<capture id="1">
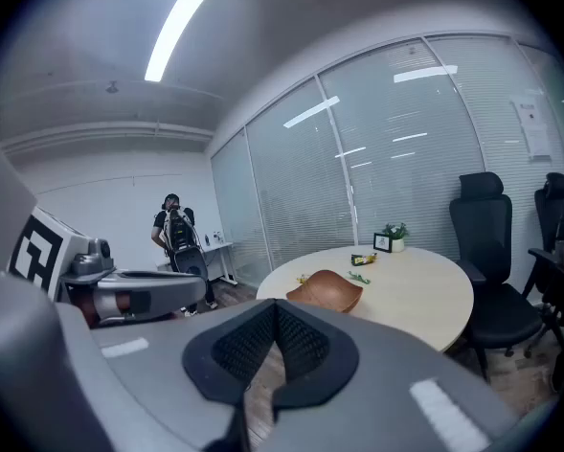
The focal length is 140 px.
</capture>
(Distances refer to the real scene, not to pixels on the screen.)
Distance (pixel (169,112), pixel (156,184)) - 4.1 feet
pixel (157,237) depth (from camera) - 4.2 feet
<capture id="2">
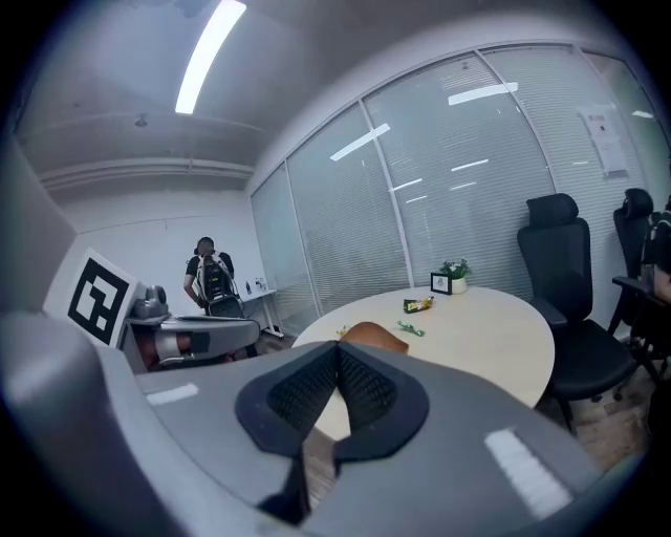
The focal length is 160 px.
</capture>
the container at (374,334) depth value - 1.6 feet
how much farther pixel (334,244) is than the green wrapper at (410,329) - 3.1 feet
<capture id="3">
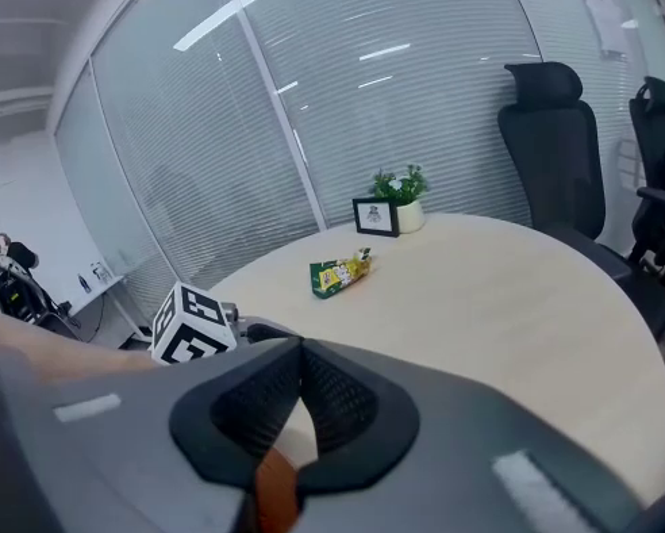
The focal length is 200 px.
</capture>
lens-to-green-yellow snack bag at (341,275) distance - 1.5 feet
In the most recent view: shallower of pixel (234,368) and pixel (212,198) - Pixel (234,368)
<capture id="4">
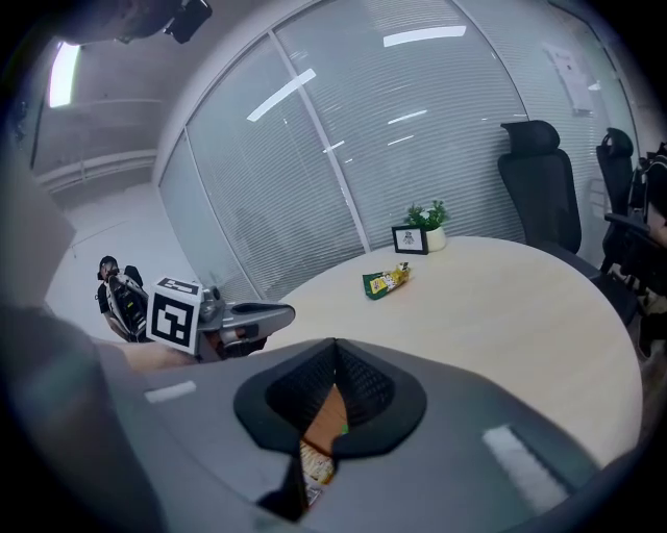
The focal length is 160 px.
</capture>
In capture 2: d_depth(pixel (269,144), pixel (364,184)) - 2.1 feet
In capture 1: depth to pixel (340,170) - 3.7 feet
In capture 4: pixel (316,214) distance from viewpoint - 2.9 feet
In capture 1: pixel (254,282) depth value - 7.1 feet
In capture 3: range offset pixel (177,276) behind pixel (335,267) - 2.2 feet
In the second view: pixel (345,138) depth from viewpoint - 3.9 feet
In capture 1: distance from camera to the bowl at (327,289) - 1.7 feet
